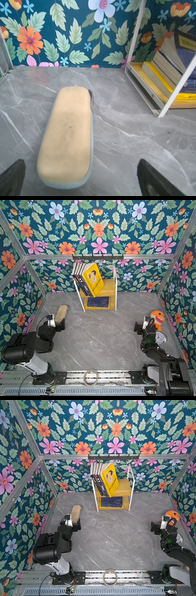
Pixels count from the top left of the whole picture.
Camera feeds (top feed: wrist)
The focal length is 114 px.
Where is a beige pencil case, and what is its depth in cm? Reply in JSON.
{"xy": [68, 132], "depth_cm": 16.7}
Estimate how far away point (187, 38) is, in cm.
27.9
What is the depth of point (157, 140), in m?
0.214
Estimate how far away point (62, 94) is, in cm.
23.3
